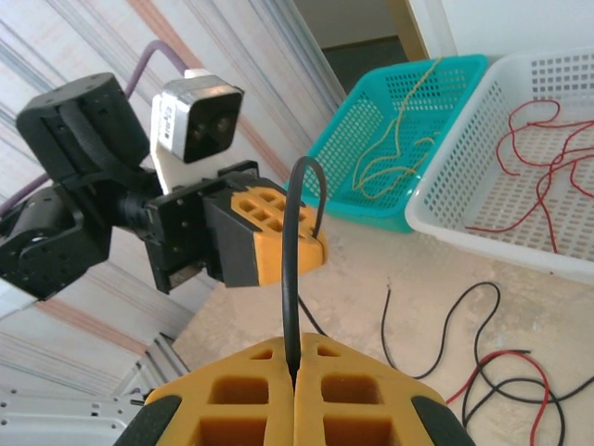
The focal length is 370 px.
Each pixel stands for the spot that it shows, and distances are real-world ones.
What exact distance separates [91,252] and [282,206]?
6.09 inches

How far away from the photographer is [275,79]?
33.63 inches

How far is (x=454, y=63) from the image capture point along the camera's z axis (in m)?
0.642

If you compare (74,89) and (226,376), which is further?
(74,89)

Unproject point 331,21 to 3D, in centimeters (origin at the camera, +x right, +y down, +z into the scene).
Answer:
(29.7, -159.5, 291.8)

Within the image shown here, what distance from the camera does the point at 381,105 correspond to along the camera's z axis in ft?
2.606

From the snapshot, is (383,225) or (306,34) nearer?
(383,225)

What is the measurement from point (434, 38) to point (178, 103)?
0.726 meters

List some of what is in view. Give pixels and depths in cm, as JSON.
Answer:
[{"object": "table", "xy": [492, 362], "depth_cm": 42.7}]

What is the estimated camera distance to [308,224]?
0.731 feet

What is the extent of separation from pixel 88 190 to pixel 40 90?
0.449m

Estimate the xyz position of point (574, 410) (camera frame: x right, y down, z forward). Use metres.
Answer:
(0.280, 0.190, 0.365)

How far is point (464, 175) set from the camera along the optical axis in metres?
0.548

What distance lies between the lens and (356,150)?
0.775 metres

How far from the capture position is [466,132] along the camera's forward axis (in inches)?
21.47

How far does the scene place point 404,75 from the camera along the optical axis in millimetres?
726

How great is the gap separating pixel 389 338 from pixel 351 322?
0.224ft

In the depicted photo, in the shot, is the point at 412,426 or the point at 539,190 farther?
the point at 539,190
